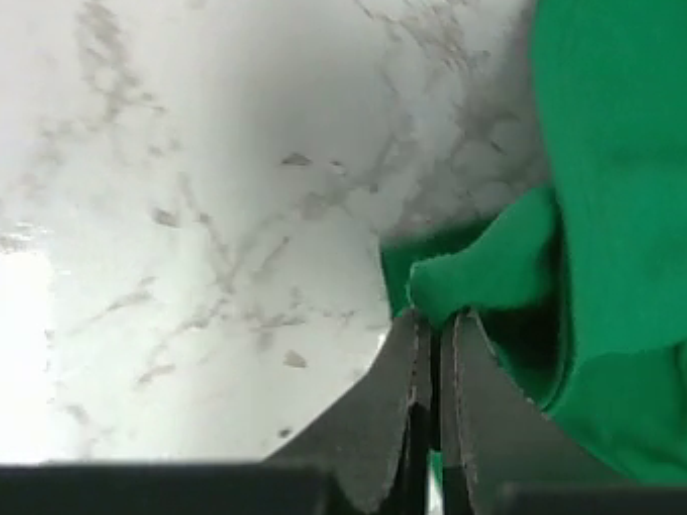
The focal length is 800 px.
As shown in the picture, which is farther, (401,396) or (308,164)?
(308,164)

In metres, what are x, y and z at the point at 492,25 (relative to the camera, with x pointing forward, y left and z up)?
(0.387, -0.075, 0.117)

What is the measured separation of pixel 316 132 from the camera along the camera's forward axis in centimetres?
37.0

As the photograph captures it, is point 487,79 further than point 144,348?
Yes

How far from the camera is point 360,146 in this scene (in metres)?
0.375

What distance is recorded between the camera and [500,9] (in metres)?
0.388

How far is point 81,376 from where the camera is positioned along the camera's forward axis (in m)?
0.351

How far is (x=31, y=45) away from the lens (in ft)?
1.122

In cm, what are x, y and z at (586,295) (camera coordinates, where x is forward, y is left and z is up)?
(32.9, -10.4, -1.6)

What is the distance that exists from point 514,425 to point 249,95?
0.296 meters

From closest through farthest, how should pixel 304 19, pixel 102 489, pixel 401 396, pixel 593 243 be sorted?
pixel 102 489 < pixel 401 396 < pixel 593 243 < pixel 304 19

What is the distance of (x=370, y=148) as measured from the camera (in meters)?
0.376

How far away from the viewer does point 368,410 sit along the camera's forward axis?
0.312 ft

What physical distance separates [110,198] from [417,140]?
141mm

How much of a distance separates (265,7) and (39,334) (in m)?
0.172

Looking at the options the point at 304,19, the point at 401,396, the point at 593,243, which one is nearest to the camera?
the point at 401,396

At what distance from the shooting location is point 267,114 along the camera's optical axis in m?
0.364

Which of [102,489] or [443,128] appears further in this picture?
[443,128]

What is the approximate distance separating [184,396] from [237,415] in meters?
0.025

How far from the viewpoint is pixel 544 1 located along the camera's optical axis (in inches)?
15.03

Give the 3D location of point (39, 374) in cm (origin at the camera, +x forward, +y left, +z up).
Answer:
(34.8, 12.5, -4.8)

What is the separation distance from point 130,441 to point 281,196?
0.407 feet

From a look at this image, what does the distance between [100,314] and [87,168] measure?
0.203ft
